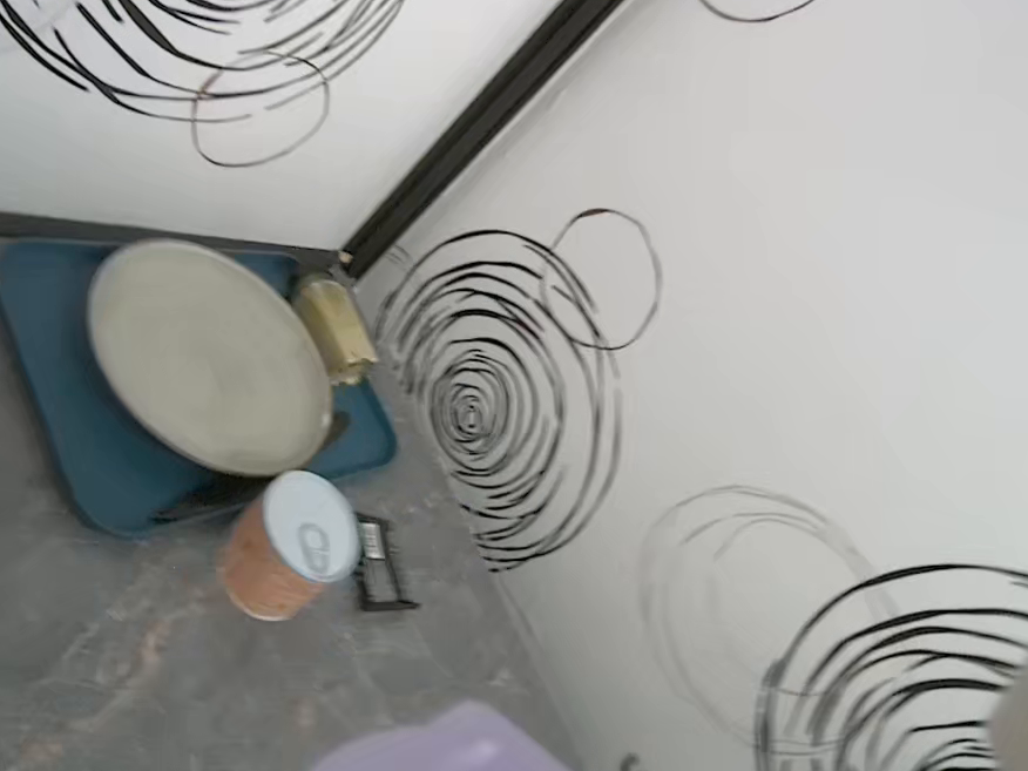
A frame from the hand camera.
1. Does the width of the white lid near (288, 545) exceed 3.3 cm?
yes
2. distance from camera to the blue tray near (59, 374) (cm)? Reply in plain English.
Depth: 52.3 cm.
